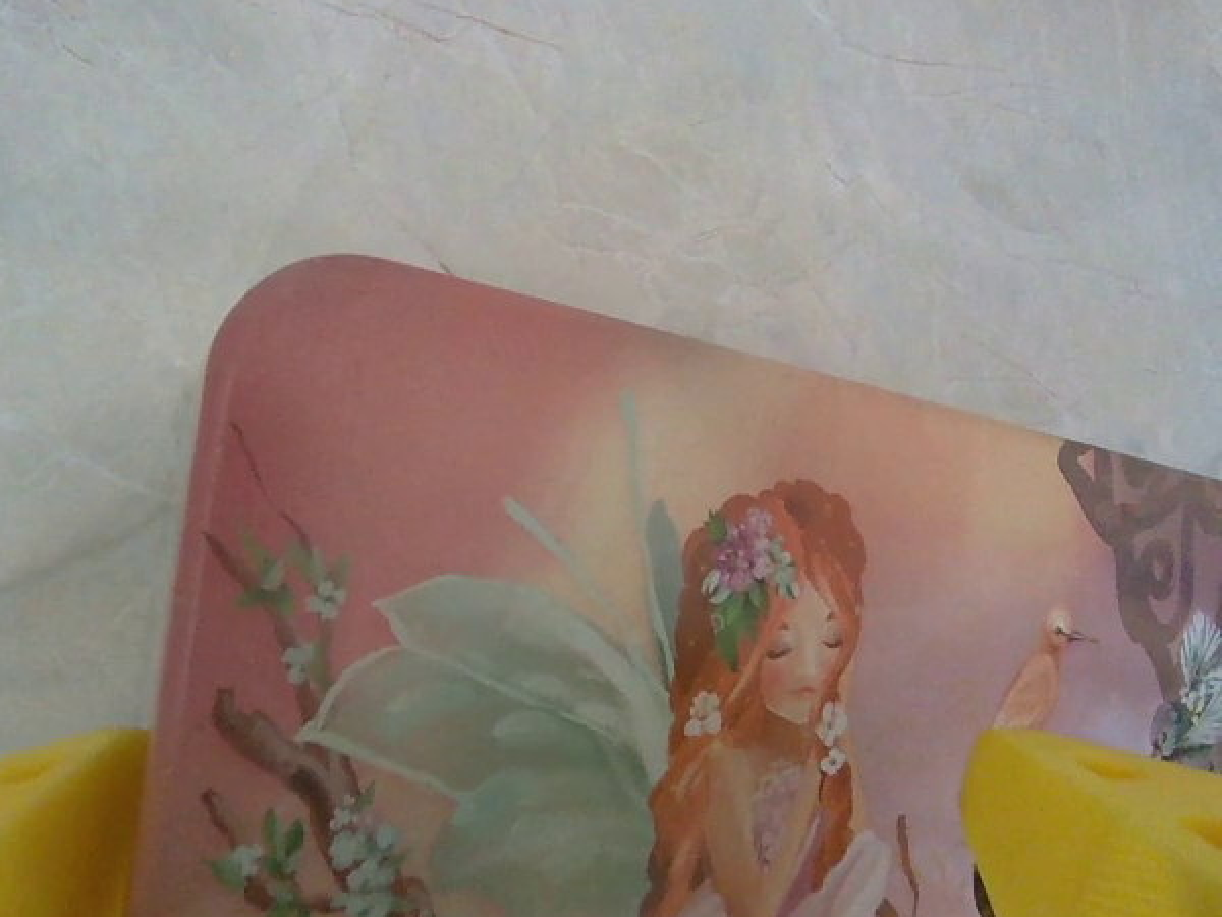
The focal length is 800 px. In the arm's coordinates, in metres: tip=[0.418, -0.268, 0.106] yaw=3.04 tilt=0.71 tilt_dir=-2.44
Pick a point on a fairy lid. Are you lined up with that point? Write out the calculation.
Fairy lid: pixel (530, 591)
Going straight down, the gripper lands at: (565, 774)
Error right in the picture ≈ -0.005 m
Error up in the picture ≈ 0.022 m
Picture right, in the arm's axes = (cos(yaw), sin(yaw)) = (cos(3.04), sin(3.04)) = (-0.995, 0.101)
Picture up, in the arm's axes = (-sin(yaw), cos(yaw)) = (-0.101, -0.995)
Move = error right * picture right + error up * picture up = -0.005 * (-0.995, 0.101) + 0.022 * (-0.101, -0.995) = (0.003, -0.022) m
New position = tip + move = (0.418, -0.268) + (0.003, -0.022) = (0.421, -0.290) m
Length of the move = sqrt(0.003^2 + (-0.022)^2) = 0.022 m
Lined up (within 0.02 m)? 0.022 >= 0.02, so no
